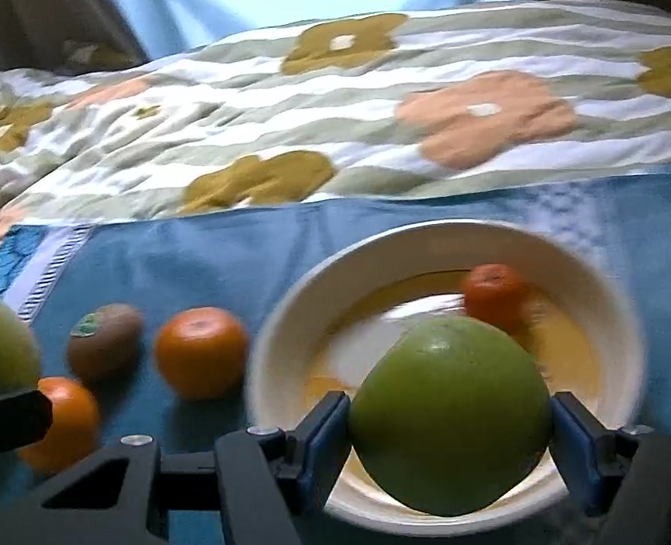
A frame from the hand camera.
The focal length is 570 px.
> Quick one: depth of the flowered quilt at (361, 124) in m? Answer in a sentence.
The z-distance from the camera to the flowered quilt at (361, 124) is 0.941 m.
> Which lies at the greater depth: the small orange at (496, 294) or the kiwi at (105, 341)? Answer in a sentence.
Of the small orange at (496, 294) and the kiwi at (105, 341), the one farther from the camera is the kiwi.
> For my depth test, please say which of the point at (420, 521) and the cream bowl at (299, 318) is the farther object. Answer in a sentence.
Between the point at (420, 521) and the cream bowl at (299, 318), the one lying at greater depth is the cream bowl at (299, 318).
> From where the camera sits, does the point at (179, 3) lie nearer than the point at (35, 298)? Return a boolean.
False
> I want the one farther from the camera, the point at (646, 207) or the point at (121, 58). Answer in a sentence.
Measured from the camera, the farther of the point at (646, 207) and the point at (121, 58) is the point at (121, 58).
